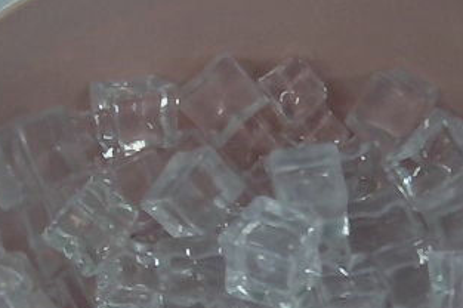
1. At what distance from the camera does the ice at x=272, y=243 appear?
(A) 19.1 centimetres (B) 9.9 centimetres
A
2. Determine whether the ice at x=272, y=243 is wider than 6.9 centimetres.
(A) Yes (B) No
B
